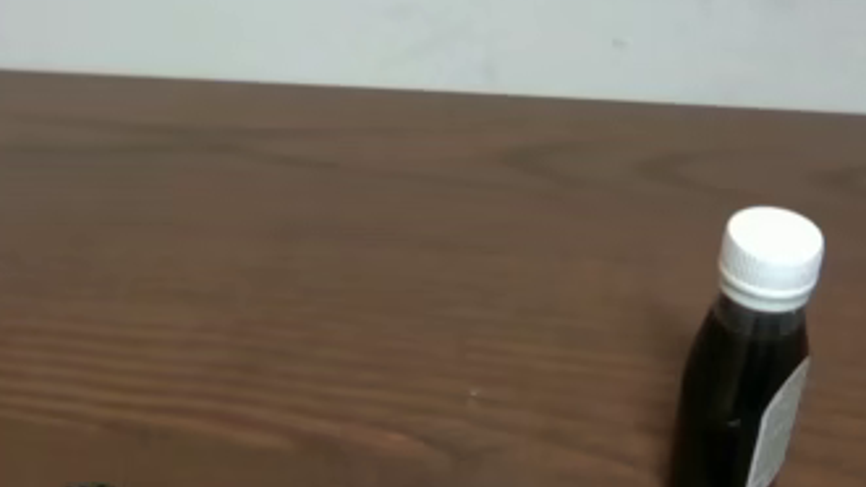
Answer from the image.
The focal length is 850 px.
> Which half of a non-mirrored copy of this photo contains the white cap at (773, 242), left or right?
Right.
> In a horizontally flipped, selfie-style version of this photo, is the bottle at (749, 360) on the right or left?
Left.
